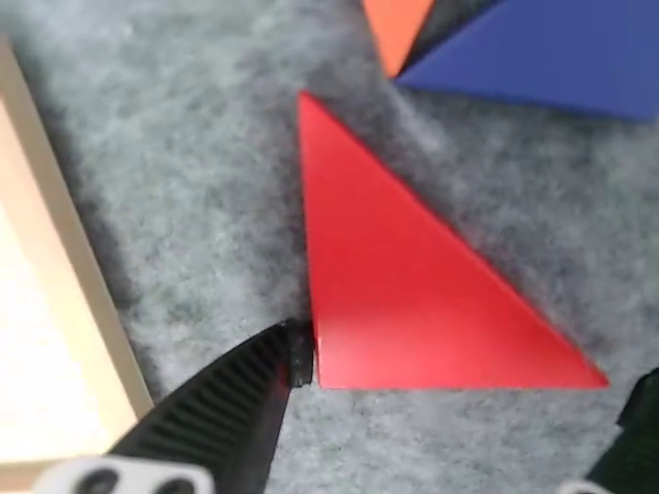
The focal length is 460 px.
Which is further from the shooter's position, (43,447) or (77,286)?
(43,447)

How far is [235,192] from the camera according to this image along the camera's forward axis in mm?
102

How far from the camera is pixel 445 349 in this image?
0.361 ft

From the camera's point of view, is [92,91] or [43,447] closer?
[92,91]

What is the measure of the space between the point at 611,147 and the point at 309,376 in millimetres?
85

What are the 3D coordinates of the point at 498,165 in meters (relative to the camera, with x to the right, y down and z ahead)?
(0.033, -0.017, 0.097)

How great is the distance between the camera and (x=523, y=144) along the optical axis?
9.5 cm

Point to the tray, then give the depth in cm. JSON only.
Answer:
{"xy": [72, 258], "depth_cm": 10.3}

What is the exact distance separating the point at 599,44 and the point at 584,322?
0.211ft

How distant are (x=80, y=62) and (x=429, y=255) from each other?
0.081m

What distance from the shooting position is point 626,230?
103mm

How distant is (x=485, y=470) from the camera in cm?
13.6

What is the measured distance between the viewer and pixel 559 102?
3.34 inches

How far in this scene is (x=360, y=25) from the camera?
0.285 feet

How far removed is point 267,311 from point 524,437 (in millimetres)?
80

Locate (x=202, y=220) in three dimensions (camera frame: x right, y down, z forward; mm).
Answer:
(-31, -6, 106)

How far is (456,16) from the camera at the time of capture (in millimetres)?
86

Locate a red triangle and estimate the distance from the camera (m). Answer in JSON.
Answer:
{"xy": [402, 279], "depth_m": 0.104}
